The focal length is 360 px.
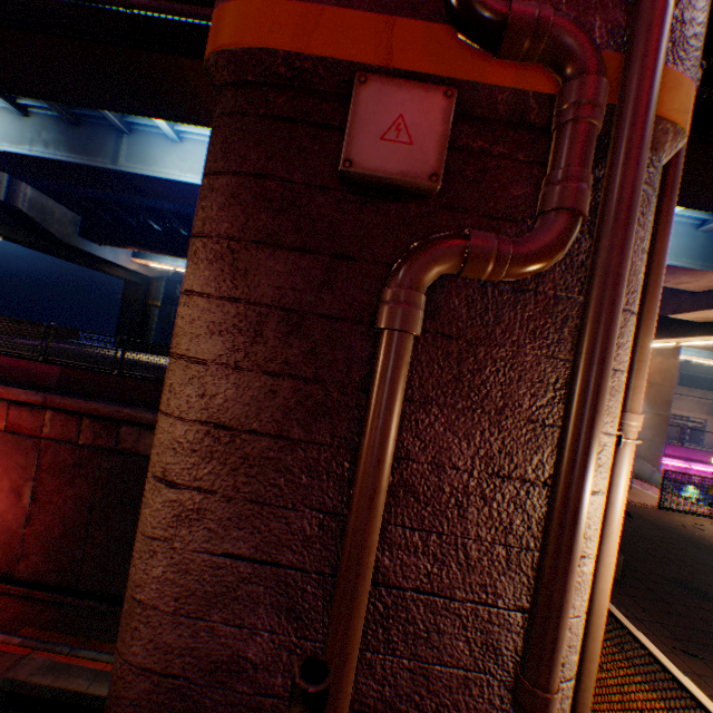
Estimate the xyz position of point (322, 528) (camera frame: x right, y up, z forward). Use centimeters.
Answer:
(-21, -108, 223)

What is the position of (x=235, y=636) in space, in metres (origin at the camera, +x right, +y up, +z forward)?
(-0.76, -1.75, 2.23)

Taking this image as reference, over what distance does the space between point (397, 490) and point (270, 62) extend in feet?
9.18

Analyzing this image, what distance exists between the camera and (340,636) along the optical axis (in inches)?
74.5

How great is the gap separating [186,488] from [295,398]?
0.90m

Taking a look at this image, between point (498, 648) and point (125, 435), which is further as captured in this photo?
point (125, 435)

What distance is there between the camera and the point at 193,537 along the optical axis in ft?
7.37

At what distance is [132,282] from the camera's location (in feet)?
108

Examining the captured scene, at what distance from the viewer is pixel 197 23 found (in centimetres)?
649

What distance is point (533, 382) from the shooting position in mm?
2225

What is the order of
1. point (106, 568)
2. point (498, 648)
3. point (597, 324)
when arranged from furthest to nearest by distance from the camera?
point (106, 568)
point (498, 648)
point (597, 324)

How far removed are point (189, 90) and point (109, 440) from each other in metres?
10.1

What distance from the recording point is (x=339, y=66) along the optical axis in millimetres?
2215

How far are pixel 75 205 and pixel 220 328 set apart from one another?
28.0 meters

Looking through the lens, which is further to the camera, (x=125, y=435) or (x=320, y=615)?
(x=125, y=435)

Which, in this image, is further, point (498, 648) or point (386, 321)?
point (498, 648)

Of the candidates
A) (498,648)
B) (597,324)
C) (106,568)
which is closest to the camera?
(597,324)

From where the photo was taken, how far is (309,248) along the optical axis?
88.7 inches

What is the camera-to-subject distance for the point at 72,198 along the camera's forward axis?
21500 mm

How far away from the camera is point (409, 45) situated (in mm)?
2201

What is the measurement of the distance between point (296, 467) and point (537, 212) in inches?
81.6

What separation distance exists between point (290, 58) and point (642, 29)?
1985 mm

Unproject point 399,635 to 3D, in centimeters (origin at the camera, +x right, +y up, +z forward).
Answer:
(27, -174, 222)
